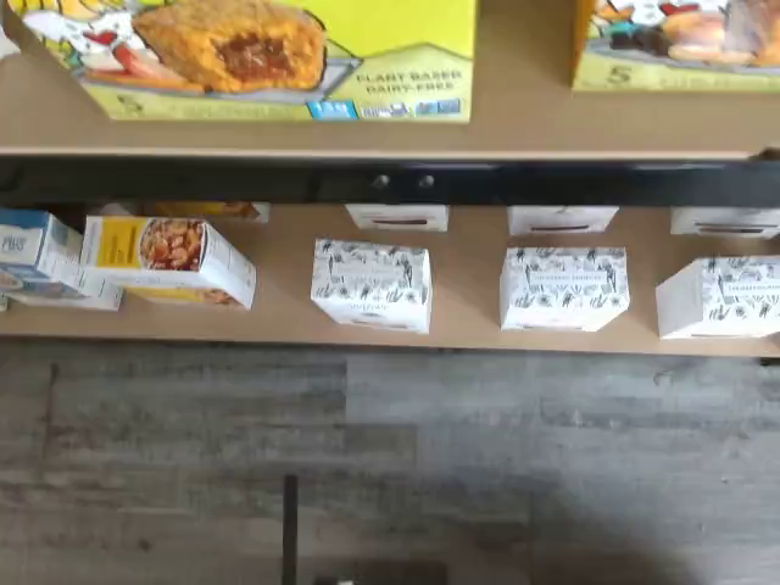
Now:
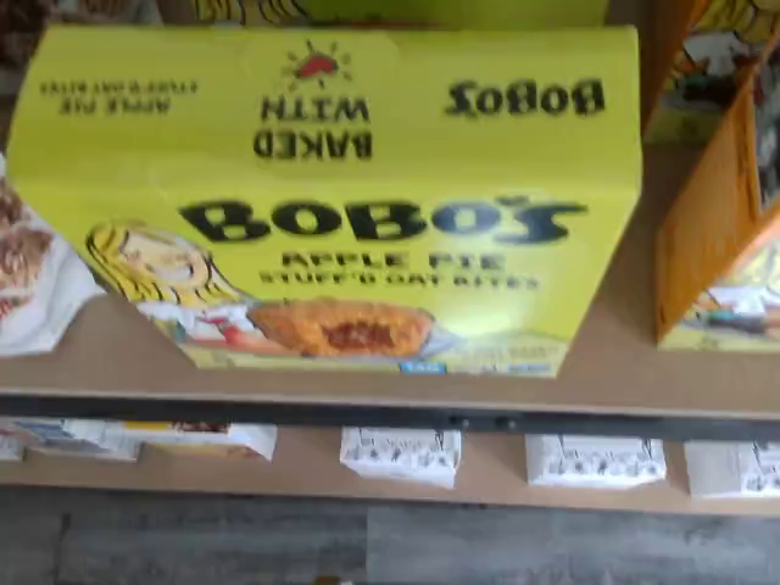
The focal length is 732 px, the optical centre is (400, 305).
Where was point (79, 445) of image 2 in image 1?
[59, 290]
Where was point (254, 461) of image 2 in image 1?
[232, 309]
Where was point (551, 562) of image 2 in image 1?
[523, 403]
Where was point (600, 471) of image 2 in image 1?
[564, 303]
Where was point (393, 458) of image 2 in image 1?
[362, 295]
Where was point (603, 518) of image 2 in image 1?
[575, 362]
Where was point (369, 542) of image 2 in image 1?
[349, 387]
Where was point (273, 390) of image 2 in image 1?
[187, 142]
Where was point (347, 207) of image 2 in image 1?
out of view
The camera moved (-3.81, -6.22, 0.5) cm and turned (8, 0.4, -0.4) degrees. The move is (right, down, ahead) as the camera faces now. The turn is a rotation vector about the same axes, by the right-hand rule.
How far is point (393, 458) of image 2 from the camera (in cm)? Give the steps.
Same point in image 1: (362, 295)
Lens distortion: small
Without the rotation = (362, 295) rotated by (-8, -0.4, 0.4) degrees = (356, 397)
Parallax in y = 397 − 458 = -61 px
Pixels from centre = 397 − 305 = 92 px
Depth = (focal length × move down − pixels from centre × move ahead) / parallax = (732 × (-6.22) − 92 × 0.5) / (-61) = (-4553.04 − 46) / (-61) = -4599.04 / (-61) = 75.4 cm
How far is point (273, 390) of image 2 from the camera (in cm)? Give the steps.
Same point in image 1: (187, 142)
Lens distortion: small
Without the rotation = (187, 142) rotated by (-8, -0.4, 0.4) degrees = (187, 245)
Parallax in y = 245 − 390 = -145 px
Pixels from centre = 245 − 305 = -60 px
Depth = (focal length × move down − pixels from centre × move ahead) / parallax = (732 × (-6.22) − (-60) × 0.5) / (-145) = (-4553.04 − (-30)) / (-145) = -4523.04 / (-145) = 31.2 cm
